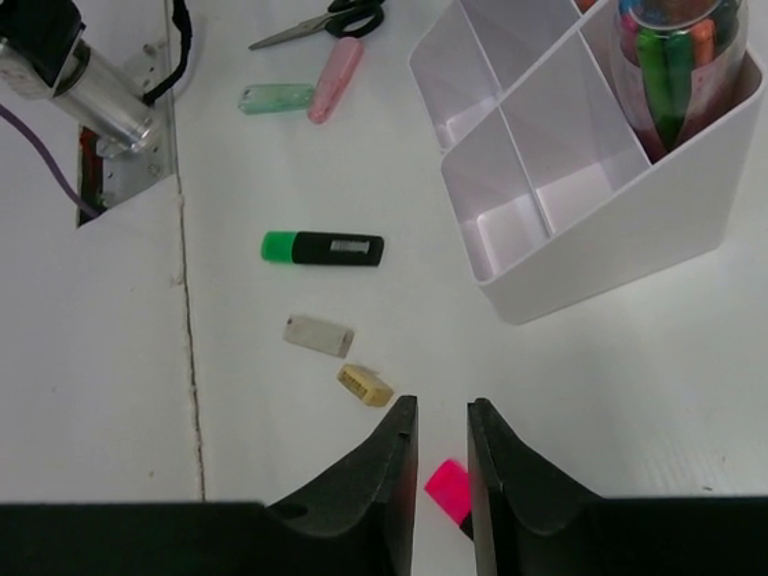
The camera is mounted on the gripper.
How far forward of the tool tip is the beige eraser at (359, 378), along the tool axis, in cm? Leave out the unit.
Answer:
13.5
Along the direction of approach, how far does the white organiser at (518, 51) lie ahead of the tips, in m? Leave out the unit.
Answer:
0.324
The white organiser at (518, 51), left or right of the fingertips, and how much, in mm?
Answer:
right by 54
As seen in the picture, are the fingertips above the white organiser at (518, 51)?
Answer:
no
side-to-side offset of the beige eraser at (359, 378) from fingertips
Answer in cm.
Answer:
left by 5.6
